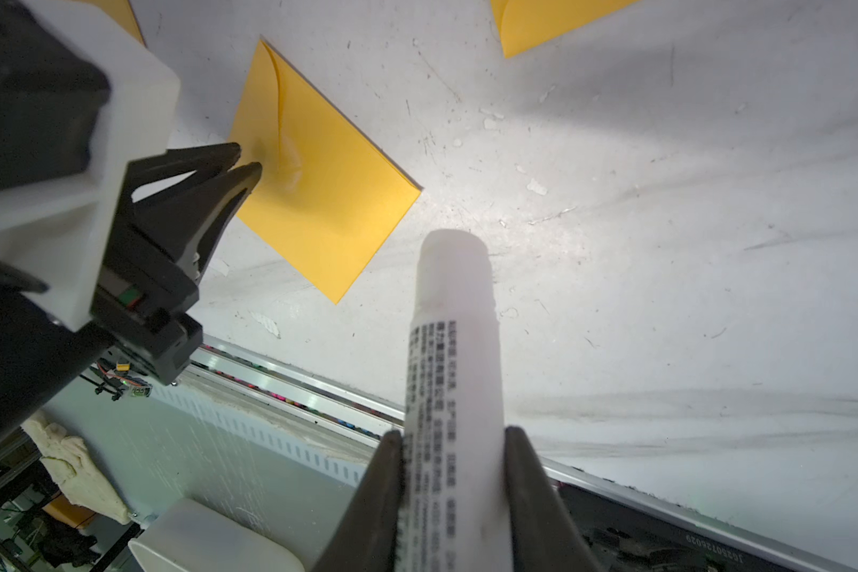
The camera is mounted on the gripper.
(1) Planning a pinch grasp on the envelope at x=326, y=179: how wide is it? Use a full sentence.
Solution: Width-wise, the envelope at x=326, y=179 comes in at 0.110 m.
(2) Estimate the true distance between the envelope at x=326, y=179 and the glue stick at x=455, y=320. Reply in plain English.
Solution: Straight-line distance, the envelope at x=326, y=179 to the glue stick at x=455, y=320: 0.149 m.
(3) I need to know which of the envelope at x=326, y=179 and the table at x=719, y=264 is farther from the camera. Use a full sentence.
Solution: Of the envelope at x=326, y=179 and the table at x=719, y=264, the one with the larger depth is the envelope.
